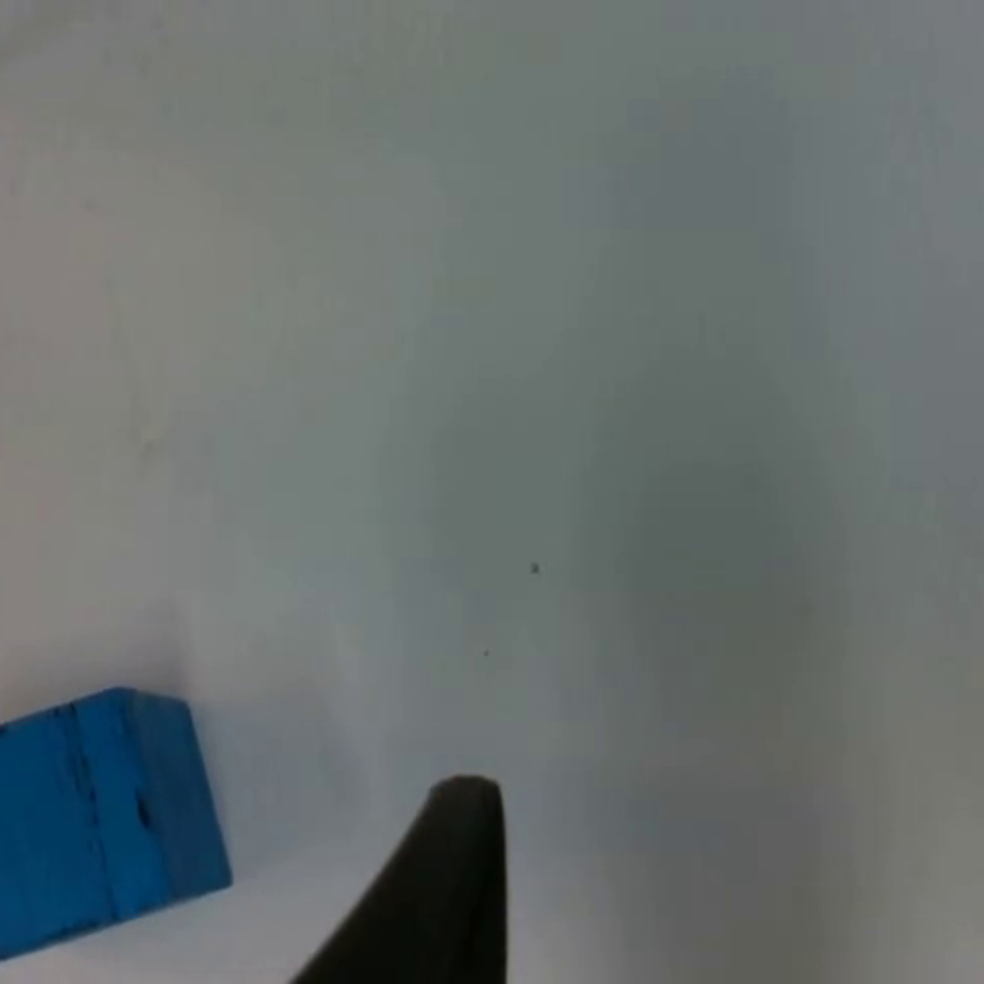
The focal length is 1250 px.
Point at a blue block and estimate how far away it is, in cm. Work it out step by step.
Pixel: (72, 821)
Edges: (33, 714), (102, 927)
Size in the image = sqrt((102 - 33)^2 + (927 - 714)^2) = 224 px
Physical size ≈ 5.0 cm
Depth = focal length * physical size / size in the image = 1250 * 5.0 / 224 = 27.9 cm
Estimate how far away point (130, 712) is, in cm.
28.8
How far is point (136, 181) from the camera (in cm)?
36.7
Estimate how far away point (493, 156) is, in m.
0.368
